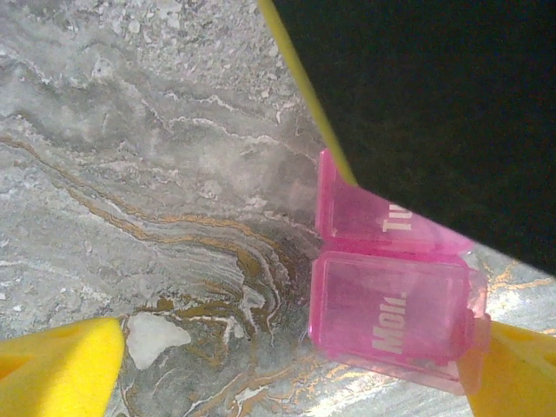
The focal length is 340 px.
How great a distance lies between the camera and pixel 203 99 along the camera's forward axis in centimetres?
11.0

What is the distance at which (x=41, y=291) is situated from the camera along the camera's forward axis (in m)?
0.115

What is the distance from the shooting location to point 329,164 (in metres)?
0.092

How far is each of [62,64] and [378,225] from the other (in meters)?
0.112

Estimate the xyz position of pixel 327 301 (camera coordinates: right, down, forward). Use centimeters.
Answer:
(1.1, 2.3, 8.5)

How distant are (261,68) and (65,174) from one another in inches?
2.90

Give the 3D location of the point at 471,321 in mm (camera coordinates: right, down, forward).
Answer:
(42, 25, 74)

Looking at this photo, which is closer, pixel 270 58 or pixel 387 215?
pixel 387 215

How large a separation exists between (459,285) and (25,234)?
13.2 centimetres

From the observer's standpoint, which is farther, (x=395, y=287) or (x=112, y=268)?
(x=112, y=268)

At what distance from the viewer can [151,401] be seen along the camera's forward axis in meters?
0.115

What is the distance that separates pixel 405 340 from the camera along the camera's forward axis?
0.077 m

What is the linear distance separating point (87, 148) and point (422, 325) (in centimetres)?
11.2

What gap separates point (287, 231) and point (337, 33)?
3.03 inches

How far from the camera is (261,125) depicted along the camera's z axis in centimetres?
10.9

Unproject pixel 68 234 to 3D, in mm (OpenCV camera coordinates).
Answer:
(-72, 9, 114)

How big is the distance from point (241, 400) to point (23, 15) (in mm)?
146

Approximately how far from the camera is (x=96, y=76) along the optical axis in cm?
11.0

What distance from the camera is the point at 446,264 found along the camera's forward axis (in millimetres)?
76

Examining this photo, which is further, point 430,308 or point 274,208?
point 274,208

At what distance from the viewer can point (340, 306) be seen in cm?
8.4
